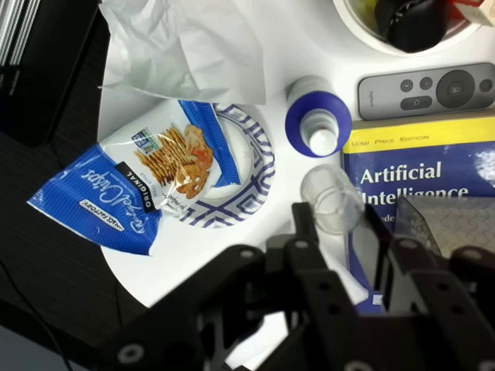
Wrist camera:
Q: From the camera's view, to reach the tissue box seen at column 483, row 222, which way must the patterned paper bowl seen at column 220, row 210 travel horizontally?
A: Right.
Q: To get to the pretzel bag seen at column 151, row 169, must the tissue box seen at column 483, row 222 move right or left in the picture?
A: Left.
